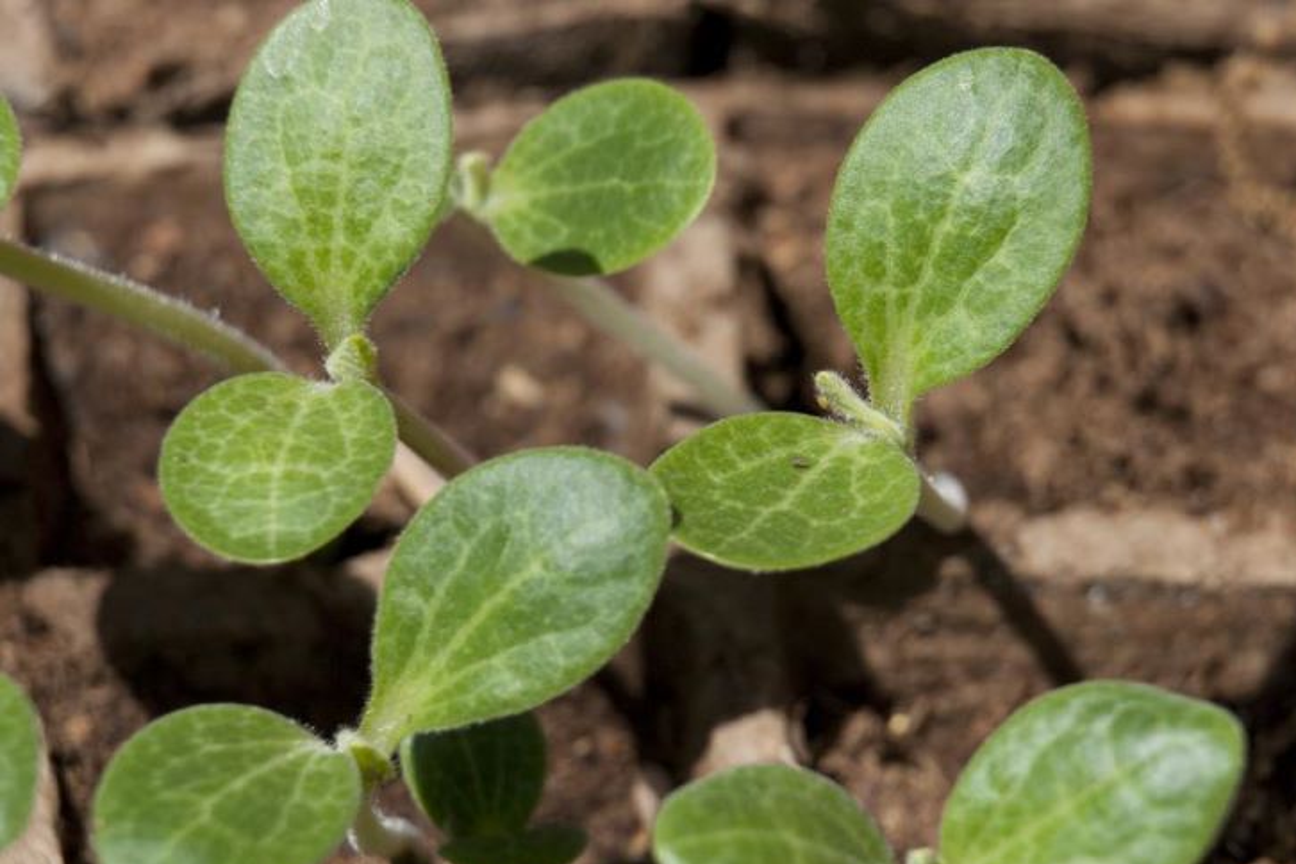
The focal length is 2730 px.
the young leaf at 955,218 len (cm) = 4.4
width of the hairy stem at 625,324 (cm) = 0.5
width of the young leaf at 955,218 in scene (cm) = 2.8
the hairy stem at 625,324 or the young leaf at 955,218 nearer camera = young leaf
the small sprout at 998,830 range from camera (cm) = 29.3
